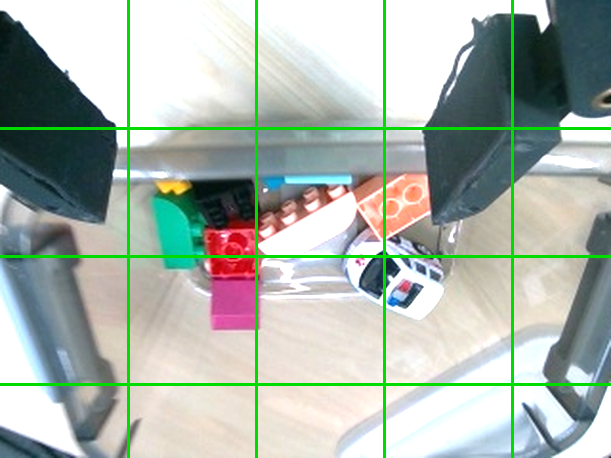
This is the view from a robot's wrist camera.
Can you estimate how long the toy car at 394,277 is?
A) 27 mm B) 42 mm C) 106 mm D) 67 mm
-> D)
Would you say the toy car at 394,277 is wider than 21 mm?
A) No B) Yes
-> B)
